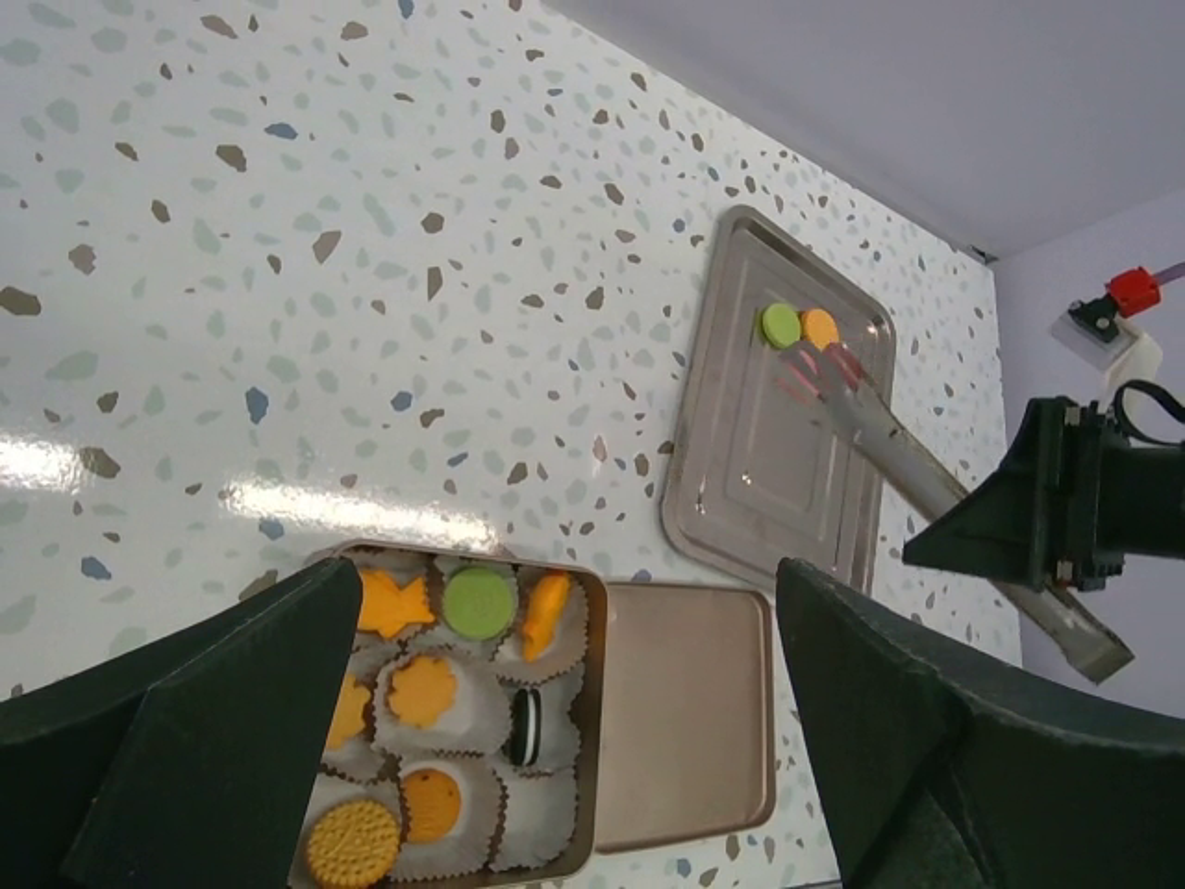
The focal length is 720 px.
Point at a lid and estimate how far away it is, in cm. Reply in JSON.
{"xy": [686, 769], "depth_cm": 54.6}
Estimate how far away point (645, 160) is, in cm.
64.0
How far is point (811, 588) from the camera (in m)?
0.124
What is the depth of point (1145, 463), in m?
0.356
